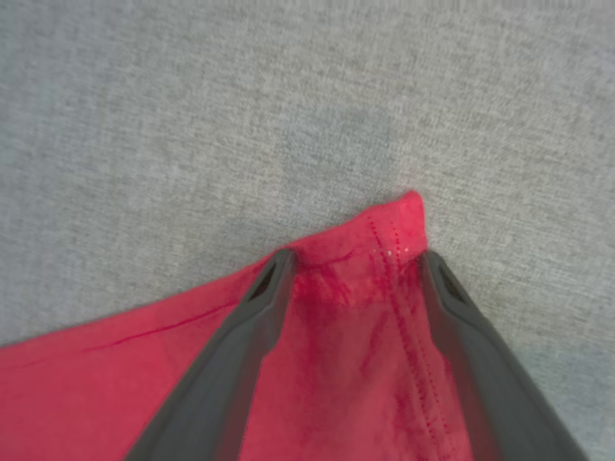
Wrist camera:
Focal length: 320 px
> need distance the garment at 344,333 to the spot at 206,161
2.7 inches
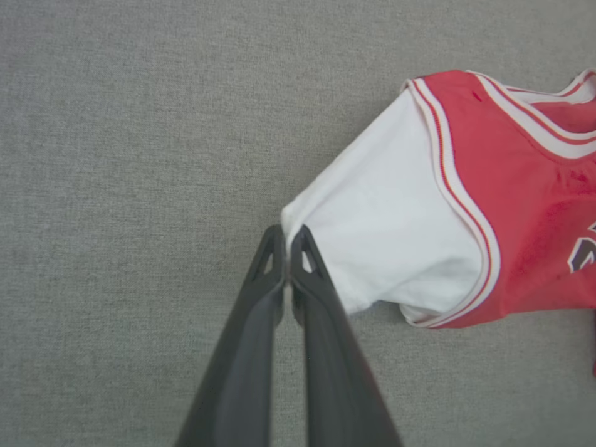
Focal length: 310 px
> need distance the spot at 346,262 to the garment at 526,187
5.9 inches
